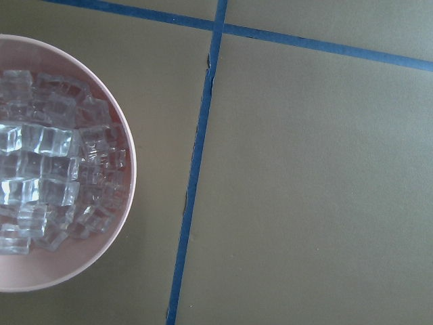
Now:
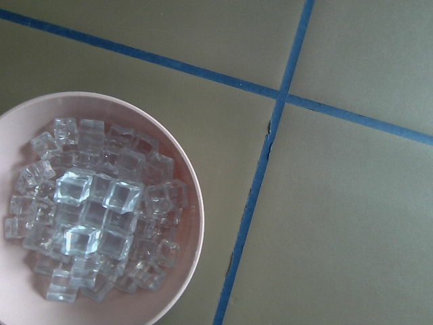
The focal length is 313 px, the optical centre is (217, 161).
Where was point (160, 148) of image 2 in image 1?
[93, 92]
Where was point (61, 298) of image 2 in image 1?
[15, 251]
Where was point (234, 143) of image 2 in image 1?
[174, 81]
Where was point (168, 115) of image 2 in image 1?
[102, 60]
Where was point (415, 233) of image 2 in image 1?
[365, 151]
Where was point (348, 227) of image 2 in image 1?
[298, 153]
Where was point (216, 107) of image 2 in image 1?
[151, 46]
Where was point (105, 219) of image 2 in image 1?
[43, 167]
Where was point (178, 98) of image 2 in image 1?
[110, 41]
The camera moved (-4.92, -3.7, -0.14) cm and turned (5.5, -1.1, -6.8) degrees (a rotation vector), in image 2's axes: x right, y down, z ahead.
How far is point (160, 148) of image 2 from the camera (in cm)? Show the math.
Same point in image 1: (93, 92)
Lens distortion: small
With the camera's turn undone = (93, 92) rotated by (-5.5, 1.1, 6.8) degrees = (109, 110)
Parallax in x = 109 - 160 = -51 px
Pixels from centre = 109 - 217 = -108 px
Depth = (focal length · move right - pixels from centre · move ahead) / parallax = (313 · (-4.92) - (-108) · (-0.14)) / (-51) = (-1539.96 - 15.12) / (-51) = -1555.08 / (-51) = 30.5 cm
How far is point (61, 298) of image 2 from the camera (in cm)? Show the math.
Same point in image 1: (15, 251)
Lens distortion: small
With the camera's turn undone = (15, 251) rotated by (-5.5, 1.1, 6.8) degrees = (7, 258)
Parallax in x = 7 - 61 = -54 px
Pixels from centre = 7 - 217 = -210 px
Depth = (focal length · move right - pixels from centre · move ahead) / parallax = (313 · (-4.92) - (-210) · (-0.14)) / (-54) = (-1539.96 - 29.4) / (-54) = -1569.36 / (-54) = 29.1 cm
